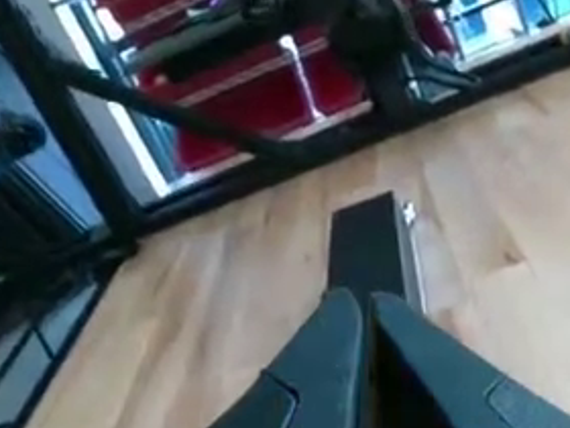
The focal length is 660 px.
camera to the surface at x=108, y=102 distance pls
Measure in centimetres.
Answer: Estimated at 81.8cm.
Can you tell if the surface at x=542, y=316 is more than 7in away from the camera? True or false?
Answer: true
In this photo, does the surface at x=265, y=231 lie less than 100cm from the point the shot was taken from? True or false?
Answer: true
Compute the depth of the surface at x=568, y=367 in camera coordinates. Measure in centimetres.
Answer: 32.9cm.
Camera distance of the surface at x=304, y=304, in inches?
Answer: Its depth is about 19.6in.
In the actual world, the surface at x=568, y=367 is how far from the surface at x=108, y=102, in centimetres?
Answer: roughly 64.3cm
